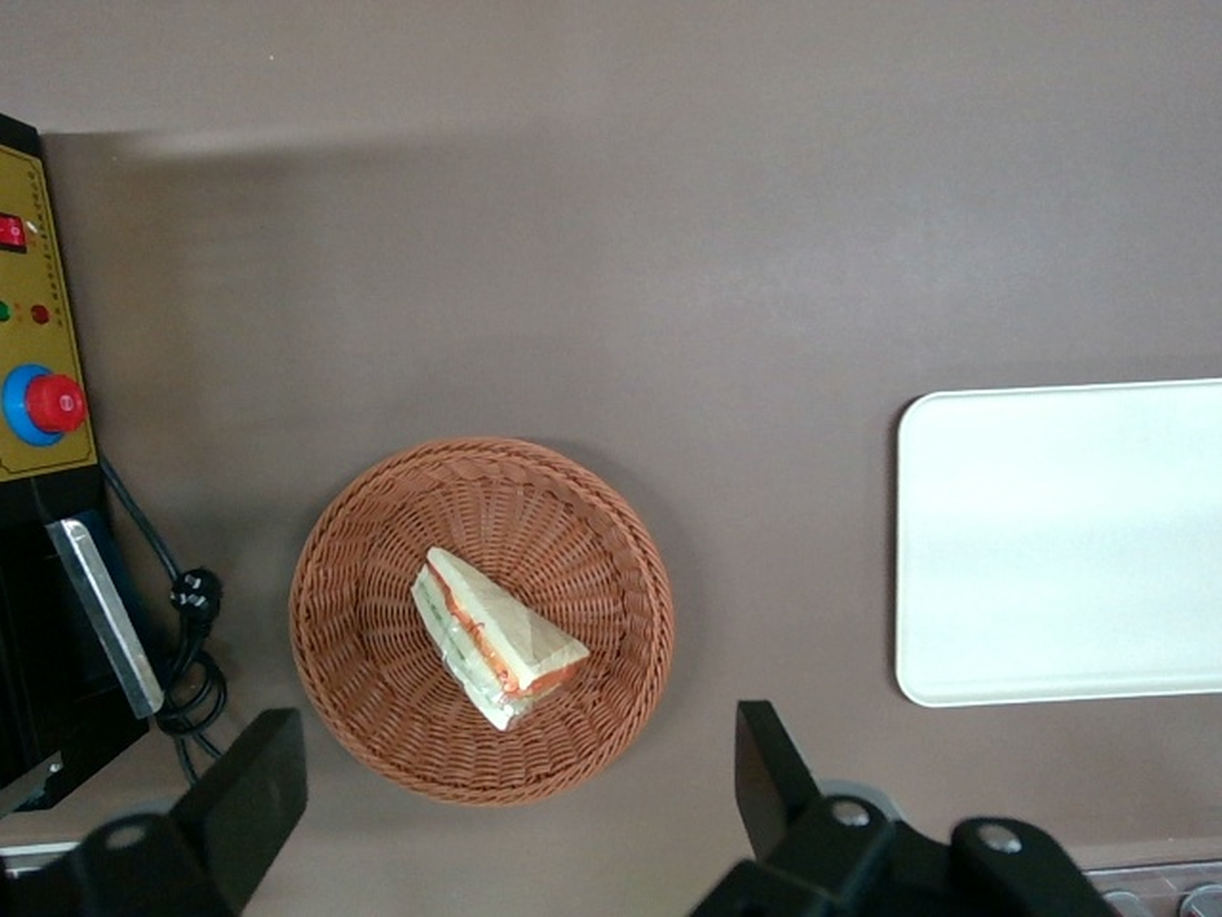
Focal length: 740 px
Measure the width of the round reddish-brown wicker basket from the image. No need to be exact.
29 cm
